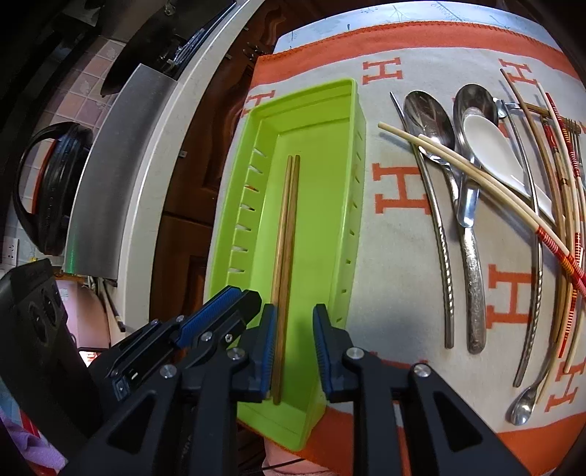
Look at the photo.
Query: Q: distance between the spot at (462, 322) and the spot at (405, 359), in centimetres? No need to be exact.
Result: 5 cm
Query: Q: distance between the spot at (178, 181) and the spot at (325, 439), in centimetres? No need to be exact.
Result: 37 cm
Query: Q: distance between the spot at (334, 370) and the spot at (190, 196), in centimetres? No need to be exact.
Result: 32 cm
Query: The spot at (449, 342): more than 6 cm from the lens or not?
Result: yes
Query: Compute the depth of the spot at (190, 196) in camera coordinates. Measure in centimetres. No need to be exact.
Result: 31 cm
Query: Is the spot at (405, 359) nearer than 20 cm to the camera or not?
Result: yes
